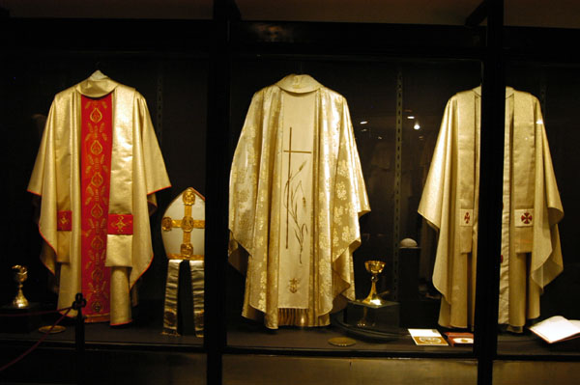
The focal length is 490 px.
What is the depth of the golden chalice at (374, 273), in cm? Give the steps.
Endpoints: (375, 260), (373, 305)
True size ≈ 31.9 cm
Size in the image = sqrt((375 - 373)^2 + (305 - 260)^2) = 45 px
Distance from the camera = focal length * true size / size in the image = 490 * 31.9 / 45 = 347.4 cm
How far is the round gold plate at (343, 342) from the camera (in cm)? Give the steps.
Endpoints: (328, 341), (356, 341)
True size ≈ 18.5 cm
Size in the image = 356 - 328 = 28 px
Distance from the camera = focal length * true size / size in the image = 490 * 18.5 / 28 = 323.8 cm
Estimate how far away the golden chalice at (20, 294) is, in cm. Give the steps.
Endpoints: (20, 265), (20, 308)
True size ≈ 30.2 cm
Size in the image = 308 - 265 = 43 px
Distance from the camera = focal length * true size / size in the image = 490 * 30.2 / 43 = 344.1 cm
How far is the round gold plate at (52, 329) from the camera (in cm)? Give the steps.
Endpoints: (38, 329), (65, 329)
True size ≈ 18.6 cm
Size in the image = 65 - 38 = 27 px
Distance from the camera = focal length * true size / size in the image = 490 * 18.6 / 27 = 337.6 cm
